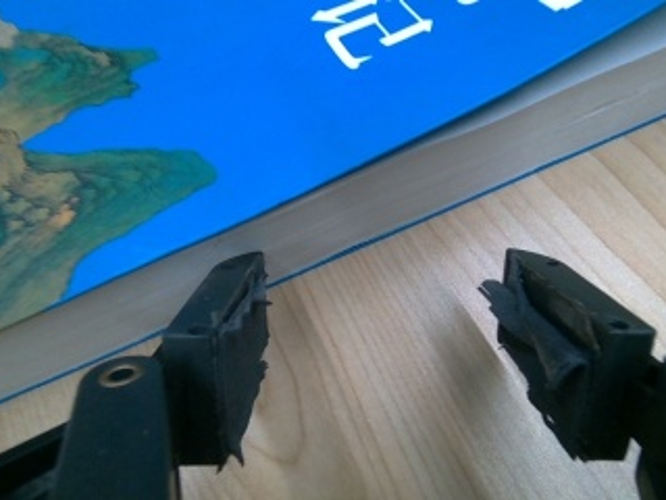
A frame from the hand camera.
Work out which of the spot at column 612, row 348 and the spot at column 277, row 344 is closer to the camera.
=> spot at column 612, row 348
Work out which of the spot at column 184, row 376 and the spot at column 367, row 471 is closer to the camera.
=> spot at column 184, row 376
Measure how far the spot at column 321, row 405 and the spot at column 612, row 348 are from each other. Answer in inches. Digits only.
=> 2.5
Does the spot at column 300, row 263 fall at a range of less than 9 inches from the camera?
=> yes
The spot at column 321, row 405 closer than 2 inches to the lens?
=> no
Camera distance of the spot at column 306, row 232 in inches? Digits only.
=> 4.1
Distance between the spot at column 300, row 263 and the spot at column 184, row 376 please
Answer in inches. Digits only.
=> 2.2
